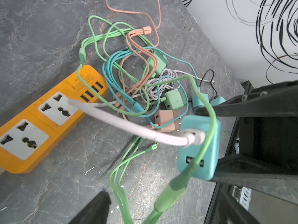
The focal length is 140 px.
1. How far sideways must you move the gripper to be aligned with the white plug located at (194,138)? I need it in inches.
Roughly 0.8 in right.
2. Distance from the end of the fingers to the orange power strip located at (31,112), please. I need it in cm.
The fingertips are 19.0 cm from the orange power strip located at (31,112).
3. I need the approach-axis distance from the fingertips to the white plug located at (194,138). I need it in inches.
0.5 in or so.
